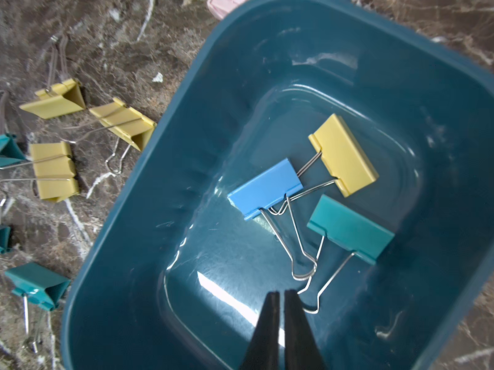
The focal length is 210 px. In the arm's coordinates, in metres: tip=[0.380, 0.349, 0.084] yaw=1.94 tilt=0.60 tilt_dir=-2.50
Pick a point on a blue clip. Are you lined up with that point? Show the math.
Blue clip: at (263, 191)
Where the gripper would land if it went straight down: (279, 303)
Offset right in the image ≈ -0.022 m
Offset up in the image ≈ 0.052 m
Image right, in the arm's axes = (cos(yaw), sin(yaw)) = (cos(1.94), sin(1.94)) = (-0.361, 0.933)
Image up, in the arm's axes = (-sin(yaw), cos(yaw)) = (-0.933, -0.361)
Move = offset right × image right + offset up × image up = -0.022 × (-0.361, 0.933) + 0.052 × (-0.933, -0.361) = (-0.041, -0.039) m
New position = tip + move = (0.380, 0.349) + (-0.041, -0.039) = (0.339, 0.310) m
Distance to move = √((-0.041)² + (-0.039)²) = 0.057 m
Lined up (within 0.02 m)? 0.057 ≥ 0.02, so no
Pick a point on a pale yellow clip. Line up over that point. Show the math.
Pale yellow clip: at (55, 191)
Where the gripper would land if it went straight down: (279, 303)
Offset right in the image ≈ -0.222 m
Offset up in the image ≈ 0.054 m
Image right, in the arm's axes = (cos(yaw), sin(yaw)) = (cos(1.94), sin(1.94)) = (-0.361, 0.933)
Image up, in the arm's axes = (-sin(yaw), cos(yaw)) = (-0.933, -0.361)
Move = offset right × image right + offset up × image up = -0.222 × (-0.361, 0.933) + 0.054 × (-0.933, -0.361) = (0.030, -0.227) m
New position = tip + move = (0.380, 0.349) + (0.030, -0.227) = (0.410, 0.122) m
Distance to move = √(0.030² + (-0.227)²) = 0.229 m
Lined up before the move (within 0.02 m)? 0.229 ≥ 0.02, so no
